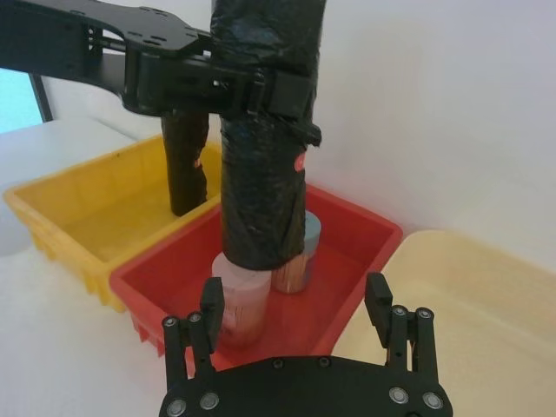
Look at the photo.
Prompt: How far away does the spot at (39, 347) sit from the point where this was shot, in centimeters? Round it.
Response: Roughly 30 cm

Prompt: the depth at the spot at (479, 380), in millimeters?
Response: Roughly 314 mm

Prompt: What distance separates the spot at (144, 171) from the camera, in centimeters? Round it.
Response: Roughly 49 cm

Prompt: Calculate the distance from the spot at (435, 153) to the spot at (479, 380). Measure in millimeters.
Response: Roughly 219 mm

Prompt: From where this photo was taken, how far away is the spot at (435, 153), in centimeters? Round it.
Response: Roughly 35 cm

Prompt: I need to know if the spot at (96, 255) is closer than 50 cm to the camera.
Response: Yes

